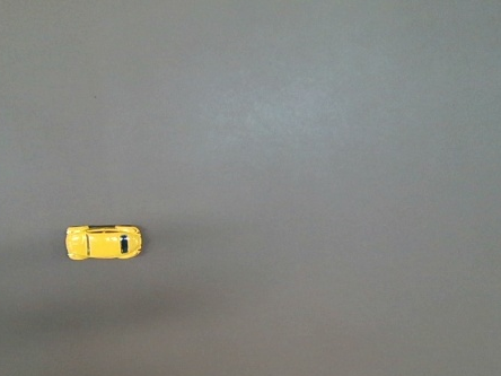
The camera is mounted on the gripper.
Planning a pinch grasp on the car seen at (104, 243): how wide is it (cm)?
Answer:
4.5 cm, roughly.
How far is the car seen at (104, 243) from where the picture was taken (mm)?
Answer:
The camera is 592 mm from the car seen at (104, 243).
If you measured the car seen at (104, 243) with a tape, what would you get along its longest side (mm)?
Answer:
Probably 105 mm.
